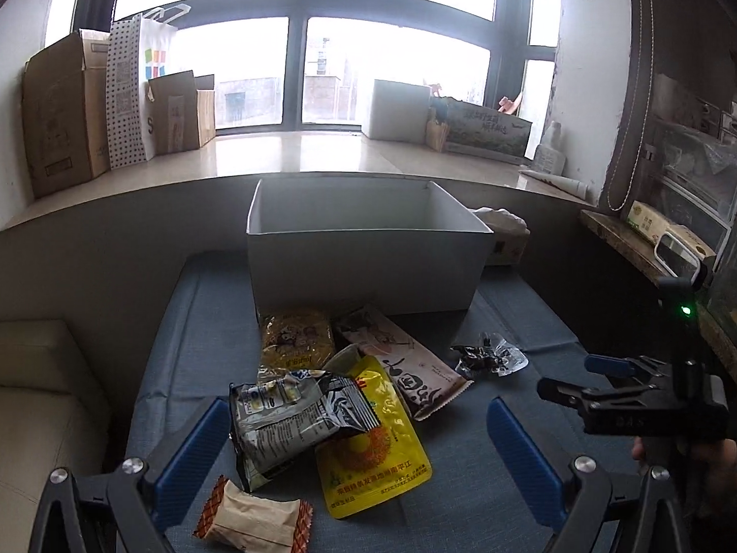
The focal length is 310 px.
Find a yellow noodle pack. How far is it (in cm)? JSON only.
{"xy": [295, 337], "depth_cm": 32.3}
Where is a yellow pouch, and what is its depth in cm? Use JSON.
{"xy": [374, 457], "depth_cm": 22.3}
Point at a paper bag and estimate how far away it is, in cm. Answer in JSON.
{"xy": [138, 88], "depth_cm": 43.9}
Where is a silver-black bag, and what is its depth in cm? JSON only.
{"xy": [290, 421], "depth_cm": 23.7}
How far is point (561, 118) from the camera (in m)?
0.648
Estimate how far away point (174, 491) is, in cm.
6.3
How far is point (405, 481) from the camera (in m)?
0.204
